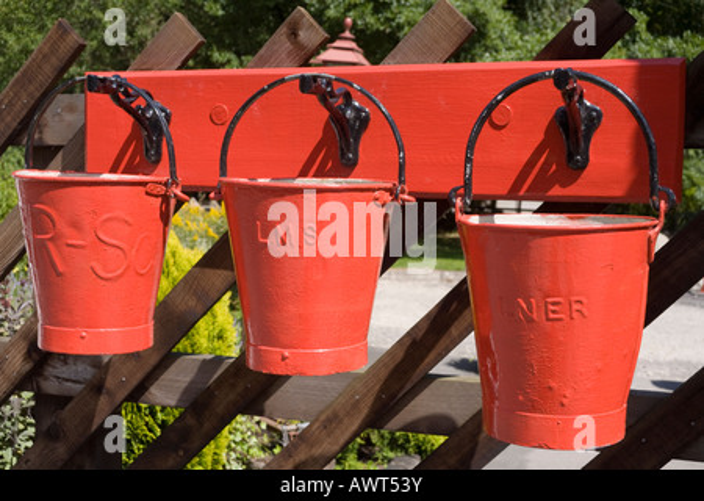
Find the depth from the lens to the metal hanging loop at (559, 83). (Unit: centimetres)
Roughly 177.2 cm.

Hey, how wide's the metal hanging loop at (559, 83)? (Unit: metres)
About 0.237 m.

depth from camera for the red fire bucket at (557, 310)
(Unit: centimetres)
Estimated at 168.9 cm.

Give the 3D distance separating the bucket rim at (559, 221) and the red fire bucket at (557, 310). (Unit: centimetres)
The distance is about 24.9 cm.

